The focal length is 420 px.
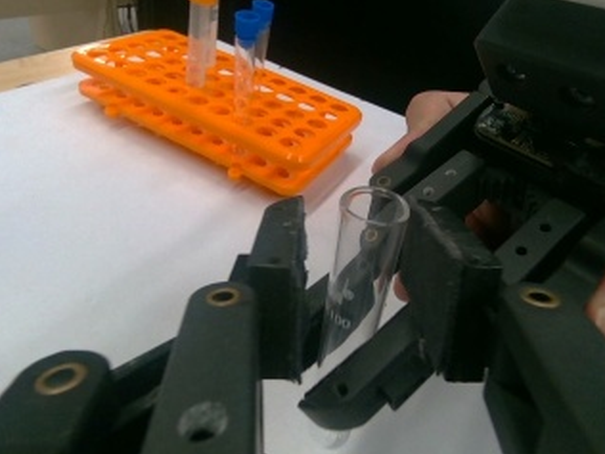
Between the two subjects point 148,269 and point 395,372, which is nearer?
point 395,372

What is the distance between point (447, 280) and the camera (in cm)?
7.7

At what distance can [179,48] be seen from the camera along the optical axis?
417mm

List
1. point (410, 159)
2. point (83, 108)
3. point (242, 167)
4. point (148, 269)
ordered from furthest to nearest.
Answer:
point (83, 108) > point (242, 167) > point (148, 269) > point (410, 159)

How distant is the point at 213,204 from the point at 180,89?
0.109m

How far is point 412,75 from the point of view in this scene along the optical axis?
1.000m

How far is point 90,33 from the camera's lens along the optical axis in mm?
1670

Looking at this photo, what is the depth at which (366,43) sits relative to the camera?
104.3 centimetres

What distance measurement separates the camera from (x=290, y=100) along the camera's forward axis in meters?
0.382

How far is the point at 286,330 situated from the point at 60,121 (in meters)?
0.376

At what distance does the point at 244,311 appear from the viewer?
70 mm

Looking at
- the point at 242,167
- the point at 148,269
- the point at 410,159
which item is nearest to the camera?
the point at 410,159

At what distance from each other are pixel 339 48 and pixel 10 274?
102.8cm

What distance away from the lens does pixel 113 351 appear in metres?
0.222

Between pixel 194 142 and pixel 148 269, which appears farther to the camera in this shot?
pixel 194 142

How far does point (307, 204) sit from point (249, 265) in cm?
26.8

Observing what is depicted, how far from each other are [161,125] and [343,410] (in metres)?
0.317

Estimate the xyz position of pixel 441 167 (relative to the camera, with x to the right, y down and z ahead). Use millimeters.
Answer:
(46, -20, 137)

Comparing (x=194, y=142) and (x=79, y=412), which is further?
(x=194, y=142)

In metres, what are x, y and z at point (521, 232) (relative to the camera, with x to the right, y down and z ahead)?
(0.061, 0.002, 0.114)

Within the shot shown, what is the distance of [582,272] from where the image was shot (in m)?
0.104

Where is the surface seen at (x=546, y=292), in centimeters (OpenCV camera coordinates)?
(4.2, 1.1, 7.0)

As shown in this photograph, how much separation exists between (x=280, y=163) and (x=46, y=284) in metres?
0.170
